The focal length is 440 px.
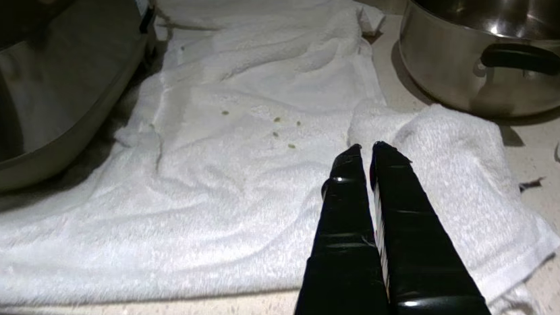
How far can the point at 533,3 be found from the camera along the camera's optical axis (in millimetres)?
562

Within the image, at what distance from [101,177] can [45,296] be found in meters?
0.133

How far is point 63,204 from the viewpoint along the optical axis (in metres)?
0.436

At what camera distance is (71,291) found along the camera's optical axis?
1.191 feet

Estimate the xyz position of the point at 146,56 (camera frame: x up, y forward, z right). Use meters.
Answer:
(0.135, 0.619, -0.178)

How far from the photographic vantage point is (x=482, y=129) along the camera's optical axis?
38.2cm

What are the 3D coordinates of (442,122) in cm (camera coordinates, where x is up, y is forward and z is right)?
(3.2, 38.0, 14.7)

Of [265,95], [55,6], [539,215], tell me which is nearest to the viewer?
[539,215]

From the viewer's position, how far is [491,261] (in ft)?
1.090

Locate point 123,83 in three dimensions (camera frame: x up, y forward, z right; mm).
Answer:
(81, 515, -173)

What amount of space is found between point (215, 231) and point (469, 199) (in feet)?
0.731

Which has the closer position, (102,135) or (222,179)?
(222,179)

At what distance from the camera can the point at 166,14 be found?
0.751 metres

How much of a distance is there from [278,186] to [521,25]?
42.6 cm

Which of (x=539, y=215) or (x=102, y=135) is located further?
(x=102, y=135)

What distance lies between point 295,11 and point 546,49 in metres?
0.402

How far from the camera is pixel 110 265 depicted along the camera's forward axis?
37.4cm

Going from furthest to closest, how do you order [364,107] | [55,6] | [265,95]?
[265,95] → [364,107] → [55,6]

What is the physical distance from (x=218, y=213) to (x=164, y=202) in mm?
56

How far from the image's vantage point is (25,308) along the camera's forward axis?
361 millimetres

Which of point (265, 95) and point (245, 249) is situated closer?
point (245, 249)

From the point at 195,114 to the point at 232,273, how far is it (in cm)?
23.8

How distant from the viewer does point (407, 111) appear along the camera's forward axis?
50.4cm
